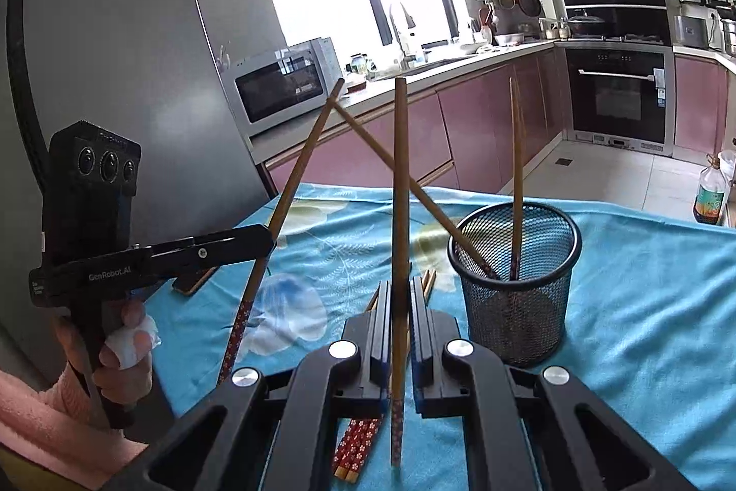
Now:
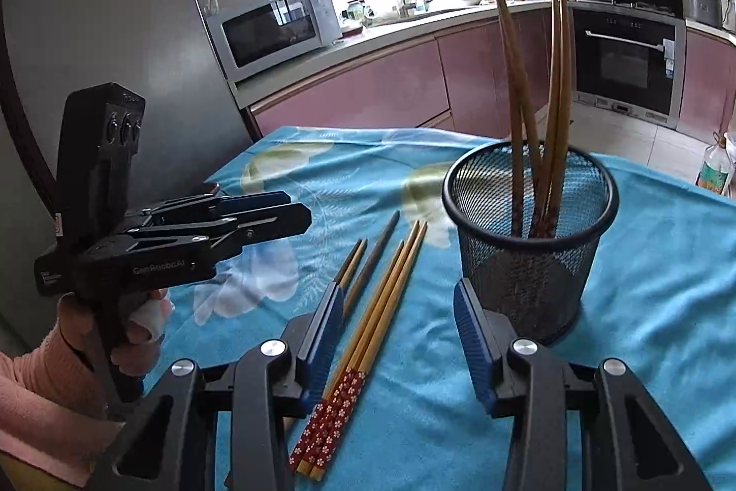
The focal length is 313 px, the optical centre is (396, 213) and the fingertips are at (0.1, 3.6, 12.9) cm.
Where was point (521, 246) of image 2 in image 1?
[508, 287]
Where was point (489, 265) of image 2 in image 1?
[488, 304]
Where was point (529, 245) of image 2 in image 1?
[513, 285]
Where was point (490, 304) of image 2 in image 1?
[490, 333]
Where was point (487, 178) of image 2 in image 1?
[486, 231]
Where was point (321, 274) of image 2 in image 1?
[347, 317]
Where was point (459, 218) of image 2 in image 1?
[459, 267]
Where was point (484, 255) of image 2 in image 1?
[483, 296]
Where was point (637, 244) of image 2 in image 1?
[617, 277]
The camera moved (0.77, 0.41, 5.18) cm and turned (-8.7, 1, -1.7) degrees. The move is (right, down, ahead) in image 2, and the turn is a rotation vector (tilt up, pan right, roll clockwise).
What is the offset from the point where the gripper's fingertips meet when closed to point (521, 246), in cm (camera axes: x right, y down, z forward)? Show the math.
Same point in image 1: (508, 287)
Lens distortion: small
Corrected for the turn = (508, 287) rotated by (8.7, -1, 1.7) degrees = (498, 241)
Shift in x = 498 − 521 = -23 px
Pixels from centre = 498 − 396 = 102 px
Depth = (focal length × move right − pixels from centre × move ahead) / shift = (313 × 0.77 − 102 × 5.18) / (-23) = (241.01 − 528.36) / (-23) = -287.35 / (-23) = 12.5 cm
Right of the camera ≈ 5.3 cm
Down from the camera ≈ 1.4 cm
Offset = (right, down, depth) − fingertips = (5.3, 1.4, 12.5) − (0.1, 3.6, 12.9) = (5.2, -2.2, -0.4) cm
Would closing now pinch that exact spot? no
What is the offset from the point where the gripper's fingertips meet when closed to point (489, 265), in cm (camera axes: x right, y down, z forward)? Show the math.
Same point in image 1: (488, 304)
Lens distortion: too large to triangulate
Estimated depth ≈ 14.0 cm
Right of the camera ≈ 4.3 cm
Down from the camera ≈ 2.4 cm
Offset = (right, down, depth) − fingertips = (4.3, 2.4, 14.0) − (0.1, 3.6, 12.9) = (4.2, -1.2, 1.1) cm
Would closing now pinch that exact spot? maybe
